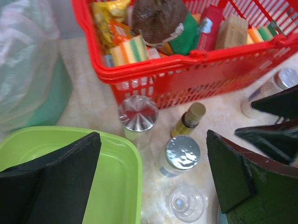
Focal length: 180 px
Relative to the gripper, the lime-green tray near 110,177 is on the left.
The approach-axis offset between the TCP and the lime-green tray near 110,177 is 6.6 centimetres.
